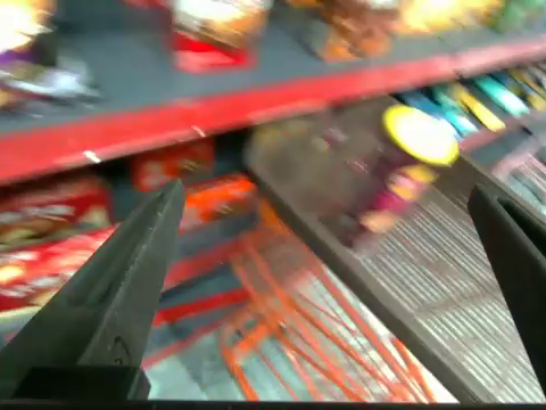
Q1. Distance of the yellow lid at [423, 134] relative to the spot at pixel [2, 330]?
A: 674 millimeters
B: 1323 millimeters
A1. A: 674 millimeters

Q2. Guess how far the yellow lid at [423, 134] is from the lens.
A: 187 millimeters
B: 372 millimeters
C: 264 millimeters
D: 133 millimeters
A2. B: 372 millimeters

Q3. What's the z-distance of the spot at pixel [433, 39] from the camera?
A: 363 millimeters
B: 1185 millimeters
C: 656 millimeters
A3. C: 656 millimeters

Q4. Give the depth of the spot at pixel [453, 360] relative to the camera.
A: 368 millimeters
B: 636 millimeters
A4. A: 368 millimeters

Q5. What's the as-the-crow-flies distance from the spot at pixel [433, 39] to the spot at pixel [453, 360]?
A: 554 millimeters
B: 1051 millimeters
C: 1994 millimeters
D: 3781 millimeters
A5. A: 554 millimeters

